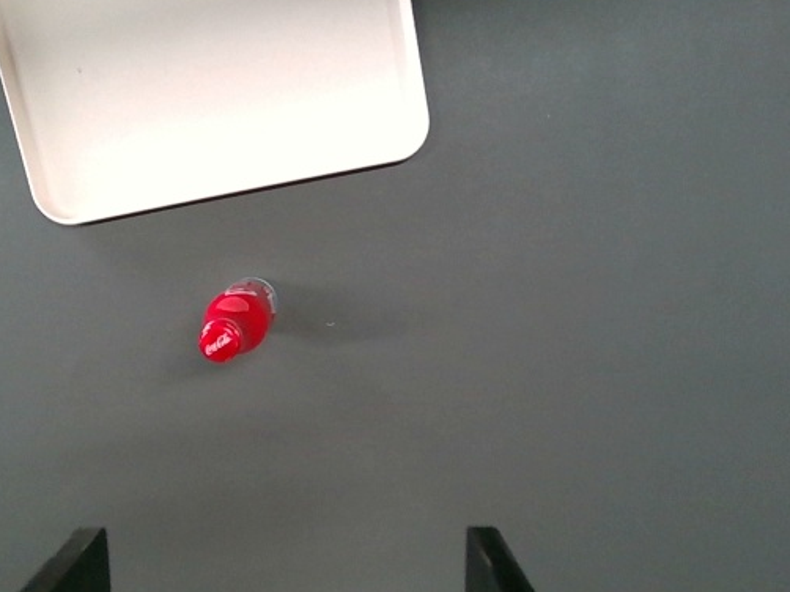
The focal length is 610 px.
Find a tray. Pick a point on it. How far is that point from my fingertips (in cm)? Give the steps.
Where the fingertips would meet: at (281, 538), depth ≈ 15.5 cm
Tray: at (170, 77), depth ≈ 55.9 cm
Ahead = object depth − fingertip depth = 55.9 − 15.5 = 40.4 cm
Right of the fingertips ≈ -12.8 cm
Down from the fingertips ≈ -28.7 cm
Distance = √(ahead² + right² + down²) = √(40.4² + (-12.8)² + (-28.7)²) = 51.2 cm
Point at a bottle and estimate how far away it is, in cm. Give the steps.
Location: (239, 317)
Edges: (214, 298), (259, 342)
Apparent size = √((259 − 214)² + (342 − 298)²) = 63 px
Actual size ≈ 5.0 cm
Depth = focal length × actual size / apparent size = 610 × 5.0 / 63 = 48.4 cm
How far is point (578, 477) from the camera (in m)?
0.632
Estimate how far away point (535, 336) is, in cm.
60.4
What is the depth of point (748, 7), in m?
0.545
